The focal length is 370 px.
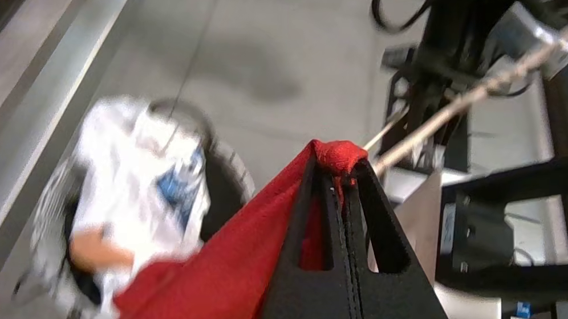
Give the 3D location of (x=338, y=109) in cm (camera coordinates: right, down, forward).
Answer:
(18.5, -16.6, 124.5)

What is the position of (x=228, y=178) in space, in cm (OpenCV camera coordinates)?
(-10.7, 3.7, 73.8)

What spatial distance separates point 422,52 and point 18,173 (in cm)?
97.5

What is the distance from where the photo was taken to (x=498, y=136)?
4.235 ft

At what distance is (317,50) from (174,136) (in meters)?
0.81

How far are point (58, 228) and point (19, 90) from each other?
367 millimetres

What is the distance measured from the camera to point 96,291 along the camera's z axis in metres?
0.64

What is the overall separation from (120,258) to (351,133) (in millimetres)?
803

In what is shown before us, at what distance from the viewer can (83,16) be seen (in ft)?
3.46

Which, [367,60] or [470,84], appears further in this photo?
[367,60]

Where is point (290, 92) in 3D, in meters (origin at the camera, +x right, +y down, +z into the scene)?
(0.025, -0.224, 1.259)

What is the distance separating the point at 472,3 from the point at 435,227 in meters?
0.18

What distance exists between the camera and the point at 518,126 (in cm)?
132.5

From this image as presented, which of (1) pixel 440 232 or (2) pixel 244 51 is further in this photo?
(2) pixel 244 51

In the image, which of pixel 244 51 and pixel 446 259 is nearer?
pixel 446 259

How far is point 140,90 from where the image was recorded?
3.950 feet

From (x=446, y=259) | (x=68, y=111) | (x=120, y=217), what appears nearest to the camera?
(x=446, y=259)

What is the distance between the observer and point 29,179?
3.104 ft

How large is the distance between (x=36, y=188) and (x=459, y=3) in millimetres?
1049

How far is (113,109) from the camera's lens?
71.5 centimetres

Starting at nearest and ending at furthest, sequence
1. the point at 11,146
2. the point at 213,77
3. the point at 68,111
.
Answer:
1. the point at 11,146
2. the point at 68,111
3. the point at 213,77

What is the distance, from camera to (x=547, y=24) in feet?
0.79

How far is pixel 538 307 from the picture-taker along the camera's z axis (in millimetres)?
478
